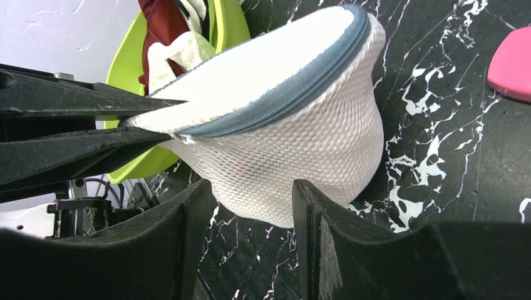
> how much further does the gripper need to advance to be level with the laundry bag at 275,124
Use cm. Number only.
0.9
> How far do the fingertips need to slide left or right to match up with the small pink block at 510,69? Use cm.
right by 16.1
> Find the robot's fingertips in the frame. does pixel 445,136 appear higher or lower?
higher
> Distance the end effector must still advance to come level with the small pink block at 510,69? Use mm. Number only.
62
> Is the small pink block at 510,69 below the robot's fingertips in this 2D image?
no
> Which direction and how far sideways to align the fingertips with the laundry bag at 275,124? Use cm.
right by 1.3
